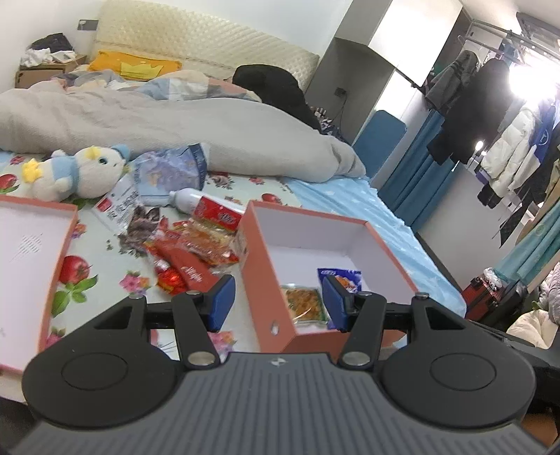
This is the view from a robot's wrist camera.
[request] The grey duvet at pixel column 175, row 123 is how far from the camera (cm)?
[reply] About 75.9 centimeters
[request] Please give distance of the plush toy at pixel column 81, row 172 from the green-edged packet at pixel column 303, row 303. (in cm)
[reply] About 53.3 centimeters
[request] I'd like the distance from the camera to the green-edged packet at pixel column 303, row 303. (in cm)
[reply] About 50.0 centimeters
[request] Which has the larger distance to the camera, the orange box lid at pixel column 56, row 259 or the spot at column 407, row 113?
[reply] The spot at column 407, row 113
